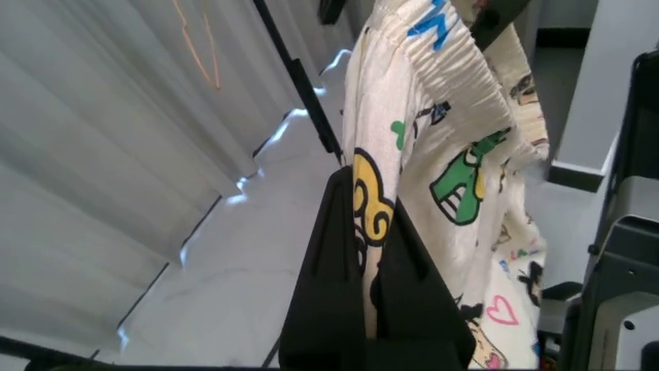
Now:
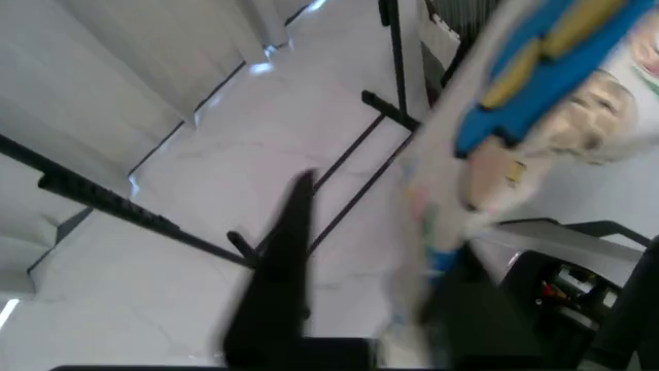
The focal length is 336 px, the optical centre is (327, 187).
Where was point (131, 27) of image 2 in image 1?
[114, 191]
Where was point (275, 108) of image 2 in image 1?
[254, 233]
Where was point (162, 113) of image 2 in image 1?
[147, 260]
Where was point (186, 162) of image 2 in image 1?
[175, 303]
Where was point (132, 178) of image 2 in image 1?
[121, 331]
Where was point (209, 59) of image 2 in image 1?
[188, 201]
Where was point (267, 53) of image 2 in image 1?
[239, 184]
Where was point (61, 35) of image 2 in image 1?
[51, 212]
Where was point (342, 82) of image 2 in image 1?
[310, 198]
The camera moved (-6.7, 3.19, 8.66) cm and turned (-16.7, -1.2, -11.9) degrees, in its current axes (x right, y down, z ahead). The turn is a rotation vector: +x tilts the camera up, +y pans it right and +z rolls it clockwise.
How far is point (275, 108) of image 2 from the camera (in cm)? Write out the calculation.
Same point in image 1: (254, 233)
Lens distortion: small
Corrected for the turn = (254, 233) rotated by (16.7, 1.2, 11.9) degrees = (263, 120)
Disparity in x = 263 - 275 = -12 px
Pixels from centre = 263 - 327 = -64 px
Depth = (focal length * move right - pixels from centre * move ahead) / disparity = (336 * (-6.7) - (-64) * 8.66) / (-12) = (-2251.2 - (-554.24)) / (-12) = -1696.96 / (-12) = 141.4 cm
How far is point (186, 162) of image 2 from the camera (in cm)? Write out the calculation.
Same point in image 1: (175, 303)
Lens distortion: small
Corrected for the turn = (175, 303) rotated by (16.7, 1.2, 11.9) degrees = (180, 170)
Disparity in y = 170 - 162 = 8 px, too small to triangulate
Depth ≈ 137.9 cm
